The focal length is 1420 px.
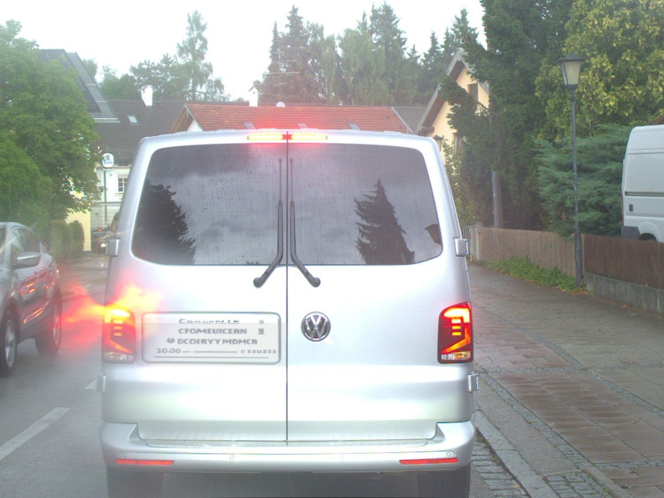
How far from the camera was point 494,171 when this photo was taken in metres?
40.3

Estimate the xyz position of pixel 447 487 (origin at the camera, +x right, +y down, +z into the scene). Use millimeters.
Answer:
(528, 1081, 6505)

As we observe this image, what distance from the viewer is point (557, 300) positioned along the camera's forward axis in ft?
79.5

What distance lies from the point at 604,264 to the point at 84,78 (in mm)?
32698

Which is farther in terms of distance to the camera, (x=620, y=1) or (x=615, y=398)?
(x=620, y=1)

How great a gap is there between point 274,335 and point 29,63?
47.3m

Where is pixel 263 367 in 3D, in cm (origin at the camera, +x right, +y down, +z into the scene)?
(-32, 54, 658)

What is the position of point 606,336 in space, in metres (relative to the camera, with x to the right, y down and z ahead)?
(3.30, 1.05, 17.13)

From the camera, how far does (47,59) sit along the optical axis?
57.2 m

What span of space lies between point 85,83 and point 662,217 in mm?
34996

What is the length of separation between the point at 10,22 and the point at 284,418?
161 ft

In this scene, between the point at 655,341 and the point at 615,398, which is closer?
the point at 615,398

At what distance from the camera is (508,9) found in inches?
1249

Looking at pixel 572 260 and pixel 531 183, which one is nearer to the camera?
pixel 572 260

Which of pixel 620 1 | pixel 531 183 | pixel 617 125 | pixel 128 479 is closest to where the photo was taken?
pixel 128 479

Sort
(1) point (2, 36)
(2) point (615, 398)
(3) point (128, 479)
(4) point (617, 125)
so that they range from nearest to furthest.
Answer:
(3) point (128, 479)
(2) point (615, 398)
(4) point (617, 125)
(1) point (2, 36)

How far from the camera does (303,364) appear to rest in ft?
21.6

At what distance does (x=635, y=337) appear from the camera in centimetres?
1712

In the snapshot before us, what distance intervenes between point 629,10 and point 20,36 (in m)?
30.2

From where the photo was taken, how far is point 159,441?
21.4ft

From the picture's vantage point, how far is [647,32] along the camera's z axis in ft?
92.5

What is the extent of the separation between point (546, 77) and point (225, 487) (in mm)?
24558

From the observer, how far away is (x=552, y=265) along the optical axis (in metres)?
30.7
